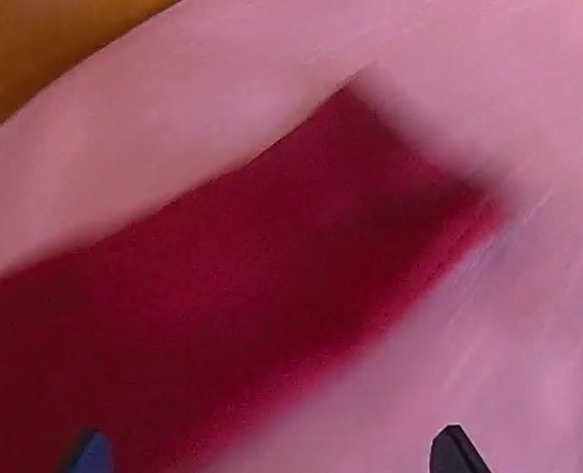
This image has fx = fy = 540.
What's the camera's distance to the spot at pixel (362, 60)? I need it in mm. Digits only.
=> 289
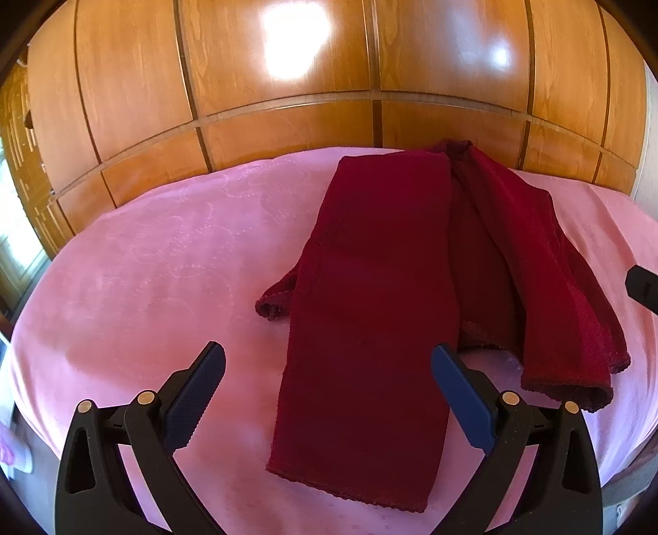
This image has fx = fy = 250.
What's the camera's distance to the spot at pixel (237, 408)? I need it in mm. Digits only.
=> 149
